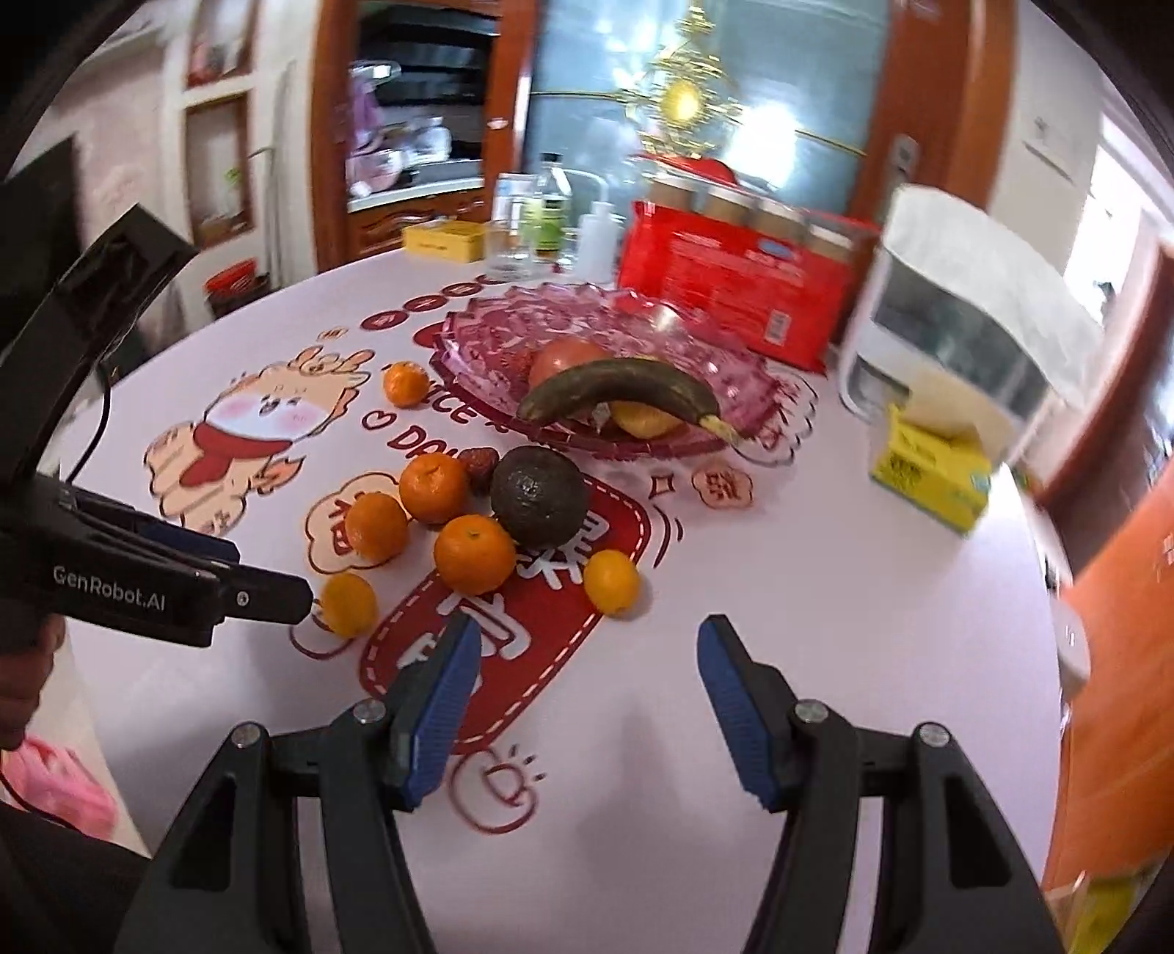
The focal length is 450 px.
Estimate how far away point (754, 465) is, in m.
0.366
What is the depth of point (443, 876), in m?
0.141
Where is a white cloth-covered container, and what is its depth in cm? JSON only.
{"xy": [954, 330], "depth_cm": 33.5}
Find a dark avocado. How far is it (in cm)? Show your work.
Position in the image: (537, 494)
Edges: (501, 525), (576, 467)
Size in the image = sqrt((576 - 501)**2 + (525 - 467)**2) = 95 px
Real size ~ 5.4 cm
Depth = focal length * real size / size in the image = 450 * 5.4 / 95 = 25.6 cm
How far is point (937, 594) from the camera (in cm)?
28.8
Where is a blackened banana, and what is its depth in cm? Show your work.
Position in the image: (616, 386)
Edges: (538, 385), (718, 403)
Size in the image = sqrt((718 - 538)**2 + (403 - 385)**2) = 181 px
Real size ~ 12.1 cm
Depth = focal length * real size / size in the image = 450 * 12.1 / 181 = 30.1 cm
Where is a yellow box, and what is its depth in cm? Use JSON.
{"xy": [928, 470], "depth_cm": 33.2}
